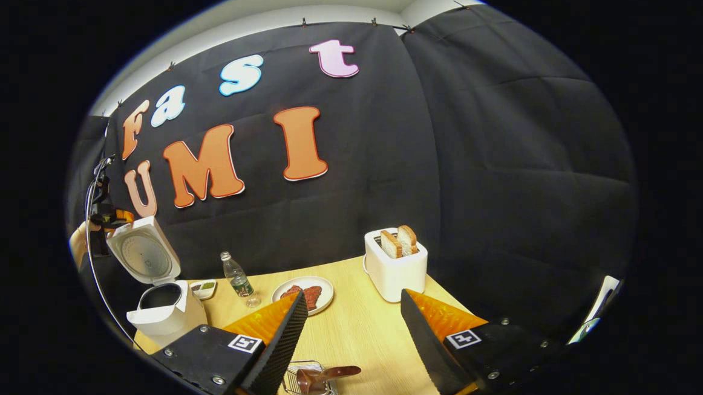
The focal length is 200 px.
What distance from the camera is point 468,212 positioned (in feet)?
2.072

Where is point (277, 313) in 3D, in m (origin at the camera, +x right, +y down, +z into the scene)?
(-0.048, 0.084, 0.097)

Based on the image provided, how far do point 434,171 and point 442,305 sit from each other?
74.9cm

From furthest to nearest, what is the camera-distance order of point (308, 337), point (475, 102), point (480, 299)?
point (480, 299) → point (475, 102) → point (308, 337)

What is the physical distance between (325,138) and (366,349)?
2.344 ft

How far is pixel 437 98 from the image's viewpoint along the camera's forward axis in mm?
640

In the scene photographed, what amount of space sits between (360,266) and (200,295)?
668 mm

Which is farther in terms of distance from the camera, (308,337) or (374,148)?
(374,148)

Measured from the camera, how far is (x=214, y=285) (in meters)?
0.575

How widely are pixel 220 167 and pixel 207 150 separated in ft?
0.320

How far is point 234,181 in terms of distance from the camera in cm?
61.3

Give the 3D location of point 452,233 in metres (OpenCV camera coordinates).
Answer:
(0.416, 0.162, 0.711)

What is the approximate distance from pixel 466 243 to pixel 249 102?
102.3 cm

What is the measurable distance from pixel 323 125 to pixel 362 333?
72.0 cm

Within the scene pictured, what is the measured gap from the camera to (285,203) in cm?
67.7

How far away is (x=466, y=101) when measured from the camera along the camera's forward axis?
534mm

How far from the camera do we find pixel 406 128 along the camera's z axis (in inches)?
27.60

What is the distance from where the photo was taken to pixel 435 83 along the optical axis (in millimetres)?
615

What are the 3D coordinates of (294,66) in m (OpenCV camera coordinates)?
(-0.216, -0.585, 0.564)

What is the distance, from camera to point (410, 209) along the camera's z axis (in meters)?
0.776

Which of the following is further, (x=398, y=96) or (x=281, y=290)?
(x=398, y=96)

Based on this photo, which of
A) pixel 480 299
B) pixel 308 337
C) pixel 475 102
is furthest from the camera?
pixel 480 299

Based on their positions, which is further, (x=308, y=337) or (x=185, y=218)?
(x=185, y=218)
